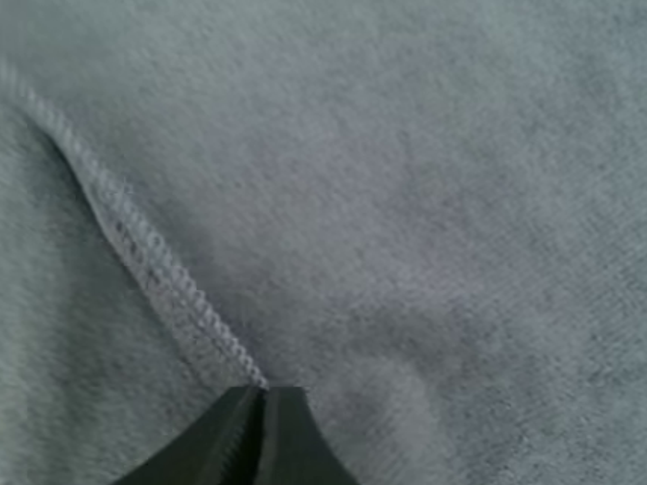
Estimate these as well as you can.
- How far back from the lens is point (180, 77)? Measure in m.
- Close to 0.160 m.
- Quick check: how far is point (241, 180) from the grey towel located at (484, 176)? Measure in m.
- About 0.071 m, straight-line.
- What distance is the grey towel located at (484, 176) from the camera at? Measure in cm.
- About 17.3 cm.
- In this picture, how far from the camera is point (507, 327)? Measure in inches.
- Close to 6.4 in.
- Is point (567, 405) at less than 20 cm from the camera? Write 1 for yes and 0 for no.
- 1
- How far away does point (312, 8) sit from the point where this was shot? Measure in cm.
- Roughly 17.1 cm from the viewpoint.
